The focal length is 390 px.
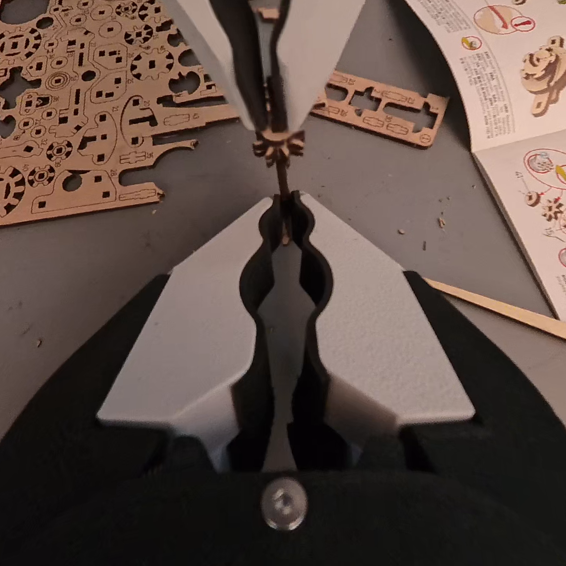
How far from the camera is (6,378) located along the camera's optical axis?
0.522 ft

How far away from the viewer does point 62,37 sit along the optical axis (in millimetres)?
204

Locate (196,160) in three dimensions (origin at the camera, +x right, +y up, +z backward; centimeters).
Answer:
(-4.1, 6.0, -17.8)

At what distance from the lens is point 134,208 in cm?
17.4

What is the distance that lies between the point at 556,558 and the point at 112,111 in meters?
0.216

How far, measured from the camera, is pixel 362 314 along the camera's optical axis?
0.278ft

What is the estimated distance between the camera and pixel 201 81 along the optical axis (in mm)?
186

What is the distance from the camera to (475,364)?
7.5cm

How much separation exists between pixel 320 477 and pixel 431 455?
0.018m

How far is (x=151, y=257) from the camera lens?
16.7 centimetres

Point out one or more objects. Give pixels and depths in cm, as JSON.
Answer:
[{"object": "narrow strip", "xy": [379, 106], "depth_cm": 17.4}, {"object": "thin dark wooden shaft", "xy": [283, 179], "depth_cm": 12.6}, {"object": "punched-out wooden parts sheet", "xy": [69, 96], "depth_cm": 19.1}, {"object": "small wooden gear", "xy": [276, 147], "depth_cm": 10.9}]

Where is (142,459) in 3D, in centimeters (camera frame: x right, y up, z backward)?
(-2.1, -2.6, -6.3)

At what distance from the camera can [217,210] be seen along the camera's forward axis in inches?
6.71
